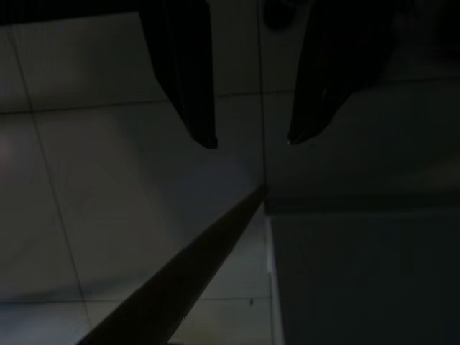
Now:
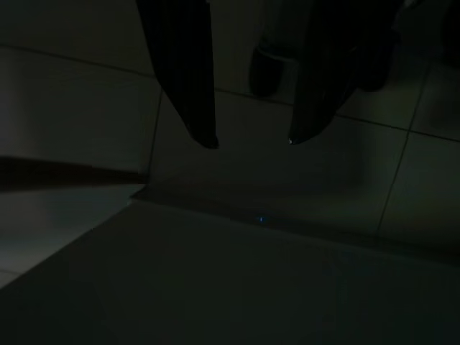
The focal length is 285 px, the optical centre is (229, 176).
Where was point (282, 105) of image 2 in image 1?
[400, 85]
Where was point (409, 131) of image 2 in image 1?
out of view
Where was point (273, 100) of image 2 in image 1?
[390, 83]
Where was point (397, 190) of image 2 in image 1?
out of view
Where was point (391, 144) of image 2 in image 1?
out of view
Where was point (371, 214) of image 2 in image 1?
out of view
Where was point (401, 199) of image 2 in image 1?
out of view
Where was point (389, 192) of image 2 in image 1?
out of view
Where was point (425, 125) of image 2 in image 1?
out of view
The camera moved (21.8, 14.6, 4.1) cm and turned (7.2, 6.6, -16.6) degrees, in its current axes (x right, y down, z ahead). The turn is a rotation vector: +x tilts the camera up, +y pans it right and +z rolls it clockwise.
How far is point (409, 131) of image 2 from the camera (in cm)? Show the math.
Match in image 1: out of view, so can't triangulate
Depth: about 64.2 cm
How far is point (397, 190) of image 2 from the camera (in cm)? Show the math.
Match in image 1: out of view, so can't triangulate
Depth: about 66.9 cm
